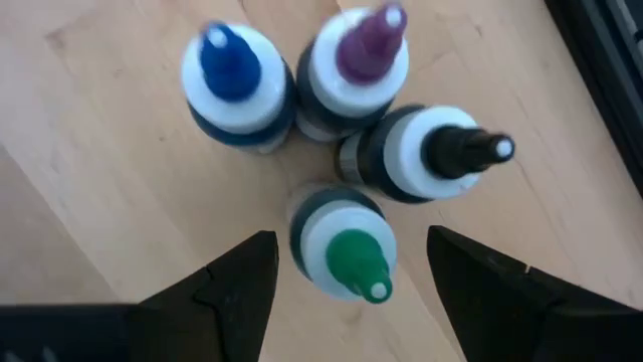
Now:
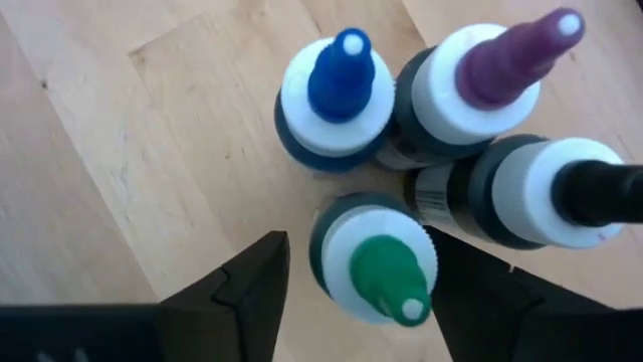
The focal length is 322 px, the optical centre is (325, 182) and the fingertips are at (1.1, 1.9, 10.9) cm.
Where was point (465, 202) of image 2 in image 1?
[369, 170]
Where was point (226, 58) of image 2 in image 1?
[150, 39]
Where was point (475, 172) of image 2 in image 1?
[373, 142]
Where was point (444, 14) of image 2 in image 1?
out of view
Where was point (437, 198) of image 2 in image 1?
[353, 168]
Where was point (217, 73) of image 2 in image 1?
[143, 55]
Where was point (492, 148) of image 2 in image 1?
[385, 119]
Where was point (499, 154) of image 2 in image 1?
[389, 124]
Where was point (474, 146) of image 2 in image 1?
[369, 117]
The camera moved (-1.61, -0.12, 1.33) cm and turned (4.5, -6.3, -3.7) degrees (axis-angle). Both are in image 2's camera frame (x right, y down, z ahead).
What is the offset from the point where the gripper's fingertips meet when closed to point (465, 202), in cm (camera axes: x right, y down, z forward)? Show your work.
Match in image 1: (369, 170)
Lens distortion: small
Without the rotation = (369, 170) rotated by (-4.5, 6.3, 3.7) degrees = (406, 199)
Shift in x = 406 - 465 = -59 px
Pixels from centre = 406 - 325 = 81 px
Depth = (focal length × move right - pixels from centre × move ahead) / shift = (322 × (-1.61) - 81 × 1.33) / (-59) = (-518.42 - 107.73) / (-59) = -626.15 / (-59) = 10.6 cm
Right of the camera = (x - centre x) × depth / focal length = (465 - 325) × 10.6 / 322 = 4.6 cm
Down from the camera = (y - centre y) × depth / focal length = (202 - 182) × 10.6 / 322 = 0.7 cm
From the fingertips = (right, down, depth) - fingertips = (4.6, 0.7, 10.6) - (1.1, 1.9, 10.9) = (3.5, -1.2, -0.3) cm
Would closing now pinch that exact spot? maybe
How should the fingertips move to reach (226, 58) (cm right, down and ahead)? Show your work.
Match in image 1: (150, 39)
Lens distortion: small
Without the rotation = (150, 39) rotated by (-4.5, 6.3, 3.7) degrees = (206, 65)
Shift in x = 206 - 226 = -20 px
Pixels from centre = 206 - 325 = -119 px
Depth = (focal length × move right - pixels from centre × move ahead) / shift = (322 × (-1.61) - (-119) × 1.33) / (-20) = (-518.42 - (-158.27)) / (-20) = -360.15 / (-20) = 18.0 cm
Right of the camera = (x - centre x) × depth / focal length = (226 - 325) × 18.0 / 322 = -5.5 cm
Down from the camera = (y - centre y) × depth / focal length = (58 - 182) × 18.0 / 322 = -6.9 cm
From the fingertips = (right, down, depth) - fingertips = (-5.5, -6.9, 18.0) - (1.1, 1.9, 10.9) = (-6.6, -8.8, 7.1) cm
Would closing now pinch that exact spot? no
